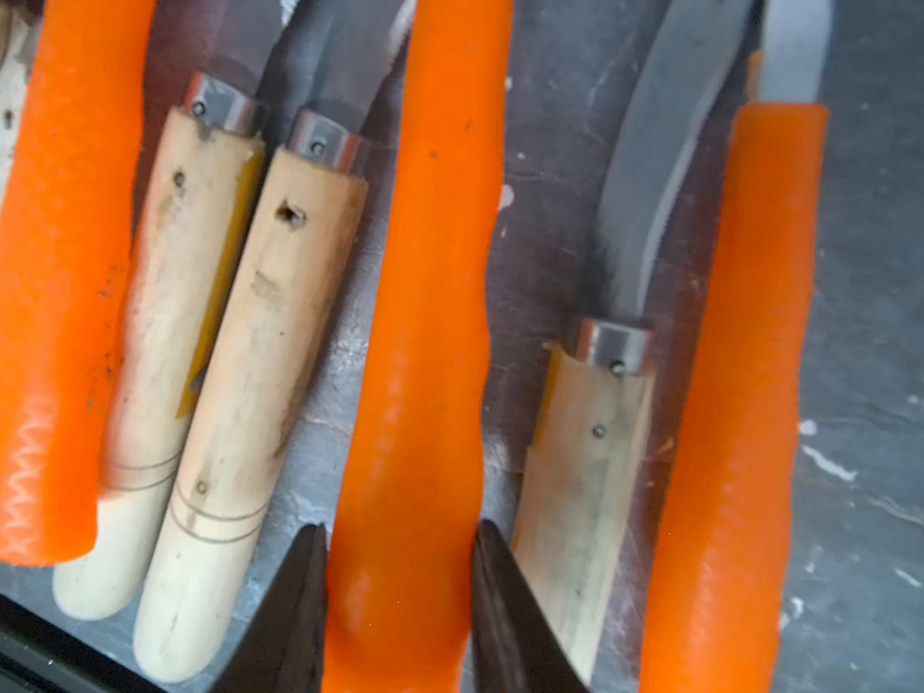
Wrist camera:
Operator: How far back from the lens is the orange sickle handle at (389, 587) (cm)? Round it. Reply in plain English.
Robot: The orange sickle handle at (389, 587) sits about 8 cm away.
